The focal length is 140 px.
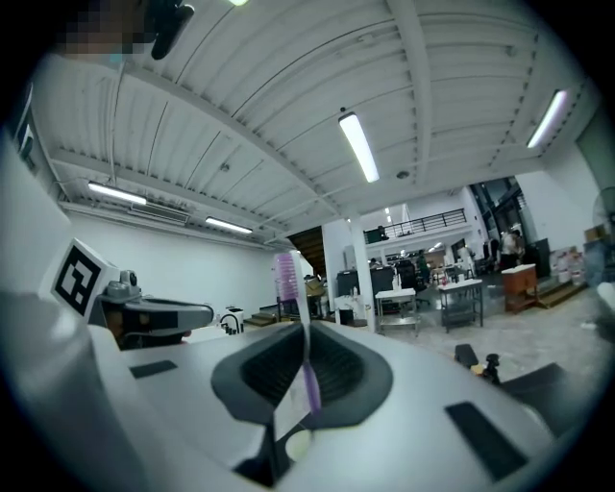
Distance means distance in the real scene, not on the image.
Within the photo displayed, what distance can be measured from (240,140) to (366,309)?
3.05 m

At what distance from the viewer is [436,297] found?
2.97 metres

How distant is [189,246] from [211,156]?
282.8cm

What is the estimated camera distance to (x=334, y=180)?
2509 millimetres

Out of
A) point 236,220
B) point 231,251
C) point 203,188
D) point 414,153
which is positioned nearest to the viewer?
point 414,153

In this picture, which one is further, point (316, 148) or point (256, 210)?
point (256, 210)

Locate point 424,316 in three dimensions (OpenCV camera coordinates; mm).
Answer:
(2280, 1341, 2272)

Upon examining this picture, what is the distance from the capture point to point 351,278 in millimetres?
3251

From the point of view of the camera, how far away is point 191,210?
2.80 meters

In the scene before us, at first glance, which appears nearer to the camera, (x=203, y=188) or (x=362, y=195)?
(x=203, y=188)

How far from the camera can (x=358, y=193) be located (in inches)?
117.31

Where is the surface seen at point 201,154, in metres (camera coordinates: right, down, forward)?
(-1.490, -1.313, 1.535)

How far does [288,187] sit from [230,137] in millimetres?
1370

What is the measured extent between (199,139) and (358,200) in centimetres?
321.2

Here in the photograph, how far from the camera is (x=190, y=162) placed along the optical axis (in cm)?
161.0

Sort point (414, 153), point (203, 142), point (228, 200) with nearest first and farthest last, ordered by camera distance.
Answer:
point (203, 142), point (414, 153), point (228, 200)

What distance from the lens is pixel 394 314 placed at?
8.845 feet

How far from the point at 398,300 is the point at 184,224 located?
16.086 feet

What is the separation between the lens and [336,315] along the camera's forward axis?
262.4 centimetres

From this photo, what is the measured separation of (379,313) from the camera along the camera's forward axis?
2.66 metres

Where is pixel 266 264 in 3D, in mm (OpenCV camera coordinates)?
(-1602, 611, 5397)

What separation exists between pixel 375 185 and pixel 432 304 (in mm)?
2986
